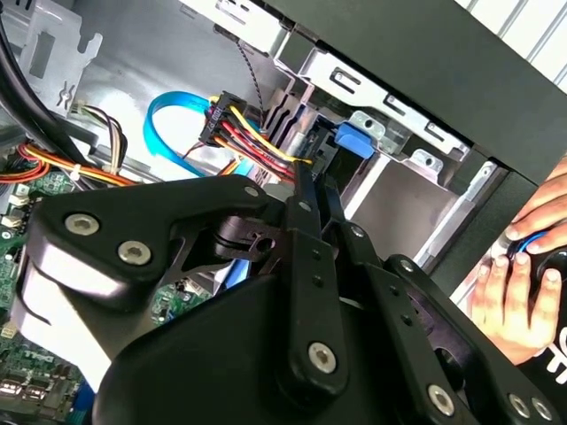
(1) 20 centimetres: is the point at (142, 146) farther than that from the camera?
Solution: Yes
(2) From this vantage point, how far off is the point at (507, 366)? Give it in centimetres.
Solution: 8.7 centimetres
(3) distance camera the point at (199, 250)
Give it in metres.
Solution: 0.109 metres
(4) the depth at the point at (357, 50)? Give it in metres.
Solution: 0.123 metres
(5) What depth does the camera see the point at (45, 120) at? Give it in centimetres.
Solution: 17.9 centimetres
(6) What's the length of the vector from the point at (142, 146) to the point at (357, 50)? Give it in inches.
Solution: 8.8 inches
